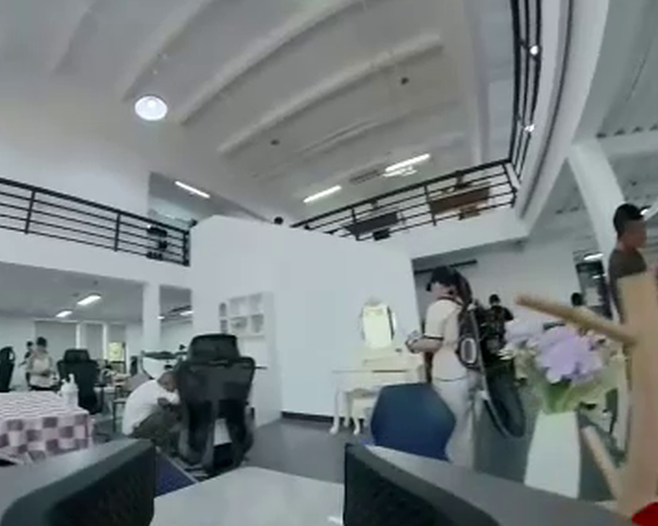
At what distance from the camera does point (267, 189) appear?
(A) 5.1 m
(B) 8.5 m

(B) 8.5 m

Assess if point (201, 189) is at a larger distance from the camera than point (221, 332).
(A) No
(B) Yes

(B) Yes

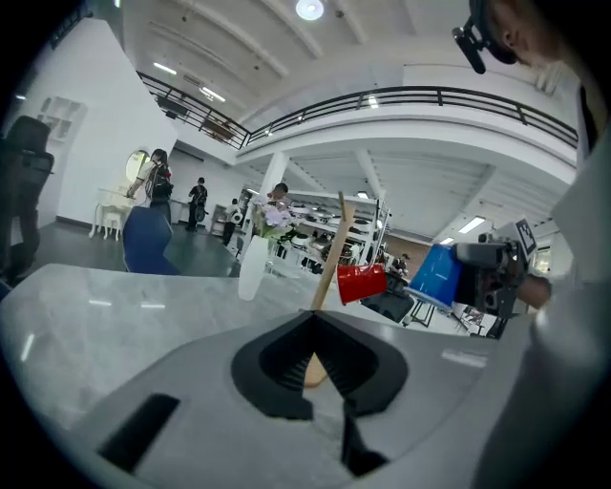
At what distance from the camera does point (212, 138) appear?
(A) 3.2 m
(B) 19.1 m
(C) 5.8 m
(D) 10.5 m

(A) 3.2 m

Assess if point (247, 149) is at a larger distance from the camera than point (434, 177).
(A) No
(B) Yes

(B) Yes

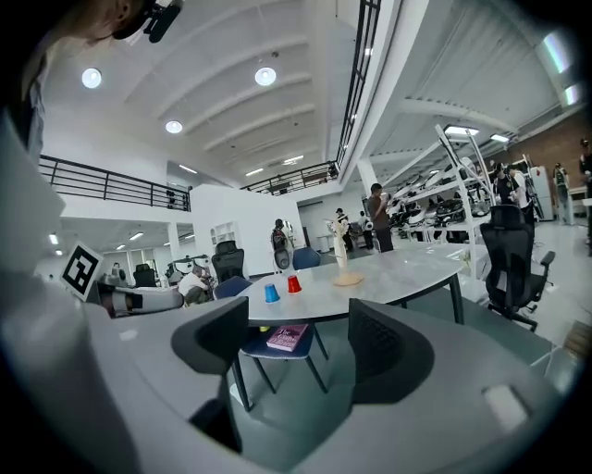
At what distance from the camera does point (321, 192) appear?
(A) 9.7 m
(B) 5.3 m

(B) 5.3 m

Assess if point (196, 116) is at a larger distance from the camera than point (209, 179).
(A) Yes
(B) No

(B) No

